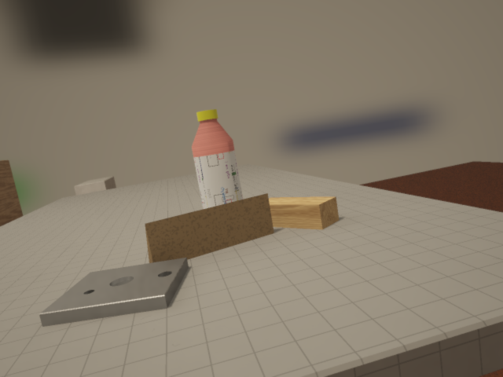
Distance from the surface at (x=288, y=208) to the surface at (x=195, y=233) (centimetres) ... 11.2 cm
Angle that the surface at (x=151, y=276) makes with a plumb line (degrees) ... 90°
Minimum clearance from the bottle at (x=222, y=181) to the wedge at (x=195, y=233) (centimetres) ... 11.0 cm
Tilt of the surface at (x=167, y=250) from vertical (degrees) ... 0°
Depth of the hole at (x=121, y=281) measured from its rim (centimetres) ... 0.4 cm
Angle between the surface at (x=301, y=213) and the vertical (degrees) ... 0°
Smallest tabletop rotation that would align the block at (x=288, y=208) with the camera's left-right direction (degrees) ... 41°
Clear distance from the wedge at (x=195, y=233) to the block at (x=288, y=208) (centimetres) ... 1.3 cm
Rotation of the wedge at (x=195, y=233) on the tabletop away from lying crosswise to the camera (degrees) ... 27°
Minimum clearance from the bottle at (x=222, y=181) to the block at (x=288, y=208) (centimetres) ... 7.5 cm
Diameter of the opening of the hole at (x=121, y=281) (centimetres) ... 1.9 cm
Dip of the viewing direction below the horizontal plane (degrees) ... 8°
